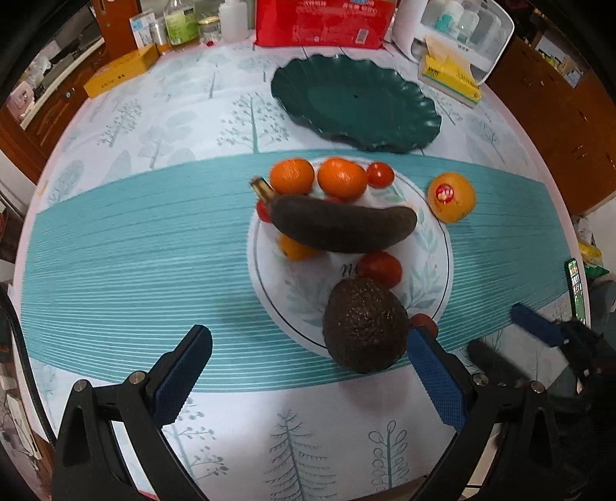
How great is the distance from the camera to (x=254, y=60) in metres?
0.307

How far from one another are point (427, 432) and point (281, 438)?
0.453 ft

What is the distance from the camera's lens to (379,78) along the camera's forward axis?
0.966 ft

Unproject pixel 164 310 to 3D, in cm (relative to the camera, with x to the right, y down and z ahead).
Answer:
(-12.4, 4.3, 17.8)

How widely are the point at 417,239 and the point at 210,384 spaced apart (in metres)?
0.233

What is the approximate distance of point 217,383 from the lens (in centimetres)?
16.5

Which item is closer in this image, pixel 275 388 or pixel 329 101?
pixel 275 388

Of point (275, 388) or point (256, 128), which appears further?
point (256, 128)

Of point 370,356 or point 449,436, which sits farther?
point 449,436

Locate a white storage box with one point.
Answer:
(462, 27)

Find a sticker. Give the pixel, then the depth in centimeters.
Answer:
(444, 193), 19.7 centimeters

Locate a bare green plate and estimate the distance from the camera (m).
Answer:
(355, 105), 0.268 m

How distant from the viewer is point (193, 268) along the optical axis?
19.2 cm

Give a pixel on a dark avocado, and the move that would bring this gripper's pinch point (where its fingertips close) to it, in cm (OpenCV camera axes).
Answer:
(366, 326), offset (3.6, 0.4, 0.5)

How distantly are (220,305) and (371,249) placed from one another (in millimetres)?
130

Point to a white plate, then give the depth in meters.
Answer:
(431, 246), 0.218 meters

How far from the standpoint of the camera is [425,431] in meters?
0.162

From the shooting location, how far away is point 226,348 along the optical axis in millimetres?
175

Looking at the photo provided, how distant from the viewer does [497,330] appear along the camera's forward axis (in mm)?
197

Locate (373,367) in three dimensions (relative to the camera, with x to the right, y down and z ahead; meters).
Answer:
(0.043, 0.068, 0.137)

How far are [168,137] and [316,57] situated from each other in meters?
0.264

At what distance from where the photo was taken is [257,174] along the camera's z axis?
0.226m

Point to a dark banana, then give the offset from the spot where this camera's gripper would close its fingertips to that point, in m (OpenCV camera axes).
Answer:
(342, 223), offset (0.024, -0.059, 0.023)
